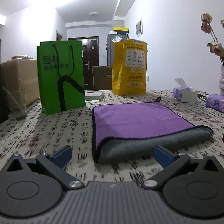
Range to the yellow bag at pixel (x=129, y=67)? Give it in meters. 0.645 m.
Compared with the purple towel at pixel (x=136, y=120), is the green paper bag at pixel (x=60, y=75) farther from the camera? Yes.
Which one's nearer, pixel (x=139, y=42) or pixel (x=165, y=130)? Pixel (x=165, y=130).
Tell me the distance between pixel (x=139, y=42) and the yellow bag at pixel (x=129, y=67). Give it in meters. 0.150 m.
I want to know how far the green paper bag at pixel (x=60, y=75) is from the purple towel at pixel (x=136, y=120). Give it in meters. 0.311 m.
Not the pixel distance, the real one: how far is pixel (x=11, y=168) from pixel (x=85, y=131)? Give it in meters. 0.262 m.
